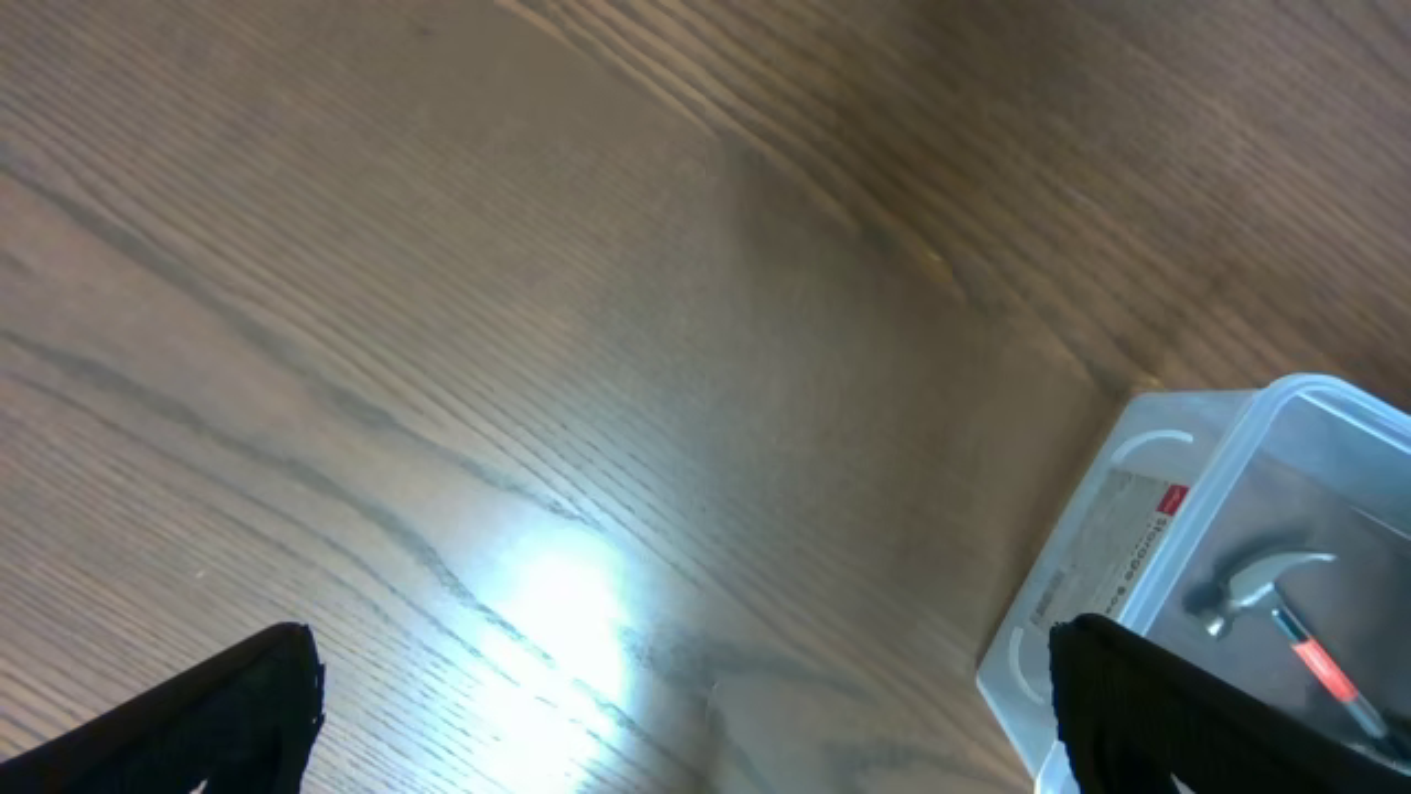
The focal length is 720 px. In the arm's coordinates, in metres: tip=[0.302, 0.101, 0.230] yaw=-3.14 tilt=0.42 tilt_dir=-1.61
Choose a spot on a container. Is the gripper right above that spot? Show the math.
Container: at (1178, 519)
Where the gripper would land: (696, 454)
Offset right in the picture ≈ 0.165 m
Offset up in the picture ≈ -0.010 m
Picture right, in the arm's axes = (cos(yaw), sin(yaw)) = (cos(-3.14), sin(-3.14)) = (-1.000, -0.002)
Picture up, in the arm's axes = (-sin(yaw), cos(yaw)) = (0.002, -1.000)
Move = offset right × picture right + offset up × picture up = 0.165 × (-1.000, -0.002) + (-0.010) × (0.002, -1.000) = (-0.165, 0.010) m
New position = tip + move = (0.302, 0.101) + (-0.165, 0.010) = (0.137, 0.111) m
Length of the move = √((-0.165)² + 0.010²) = 0.165 m
Lined up (within 0.02 m)? 0.165 ≥ 0.02, so no
